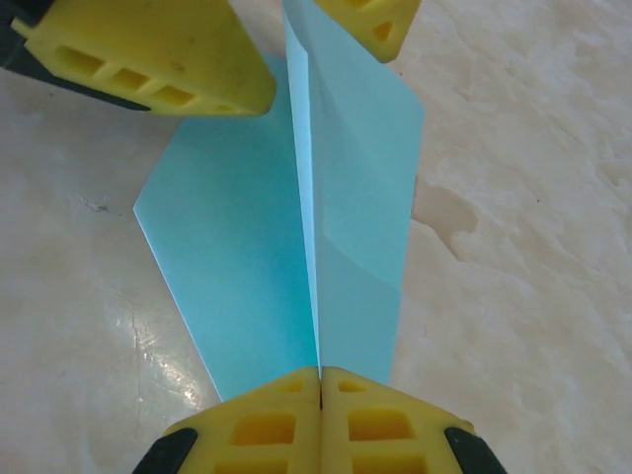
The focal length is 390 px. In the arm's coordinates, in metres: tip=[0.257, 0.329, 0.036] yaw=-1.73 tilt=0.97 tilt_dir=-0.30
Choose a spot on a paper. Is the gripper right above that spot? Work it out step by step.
Paper: pixel (275, 214)
Going straight down, the gripper lands at: (300, 401)
Offset right in the image ~ -0.010 m
Offset up in the image ~ 0.064 m
Image right, in the arm's axes = (cos(yaw), sin(yaw)) = (cos(-1.73), sin(-1.73)) = (-0.159, -0.987)
Image up, in the arm's axes = (-sin(yaw), cos(yaw)) = (0.987, -0.159)
Move = offset right * image right + offset up * image up = -0.010 * (-0.159, -0.987) + 0.064 * (0.987, -0.159) = (0.065, 0.000) m
Goal = tip + move = (0.257, 0.329) + (0.065, 0.000) = (0.322, 0.329) m
Distance to move = sqrt(0.065**2 + 0.000**2) = 0.065 m
Lined up (within 0.02 m)? 0.065 >= 0.02, so no
